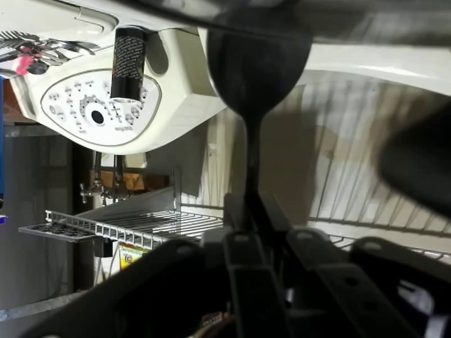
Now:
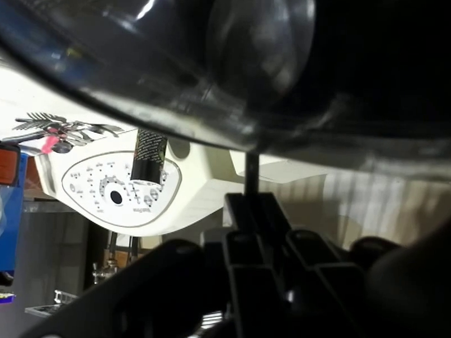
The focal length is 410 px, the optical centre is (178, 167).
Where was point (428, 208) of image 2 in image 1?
[400, 115]
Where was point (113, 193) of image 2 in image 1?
[94, 113]
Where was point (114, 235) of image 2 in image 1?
[98, 155]
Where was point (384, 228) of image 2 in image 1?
[358, 135]
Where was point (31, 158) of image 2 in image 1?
[6, 80]
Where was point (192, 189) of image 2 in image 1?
[172, 105]
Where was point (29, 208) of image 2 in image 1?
[10, 133]
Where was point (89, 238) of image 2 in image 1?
[74, 159]
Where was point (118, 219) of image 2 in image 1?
[101, 139]
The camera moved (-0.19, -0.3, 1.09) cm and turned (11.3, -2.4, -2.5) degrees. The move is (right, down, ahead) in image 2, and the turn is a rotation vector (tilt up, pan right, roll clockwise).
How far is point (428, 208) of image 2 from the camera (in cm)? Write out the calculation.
Same point in image 1: (400, 115)
Lens distortion: small
Without the rotation = (400, 115) rotated by (-11.3, 2.4, 2.5) degrees = (422, 206)
Shift in x = 422 - 428 = -6 px, too small to triangulate
Depth ≈ 63.7 cm
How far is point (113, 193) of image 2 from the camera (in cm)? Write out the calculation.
Same point in image 1: (94, 113)
Lens distortion: small
Without the rotation = (94, 113) rotated by (-11.3, 2.4, 2.5) degrees = (113, 191)
Shift in y = 191 - 193 = -2 px, too small to triangulate
Depth ≈ 71.2 cm
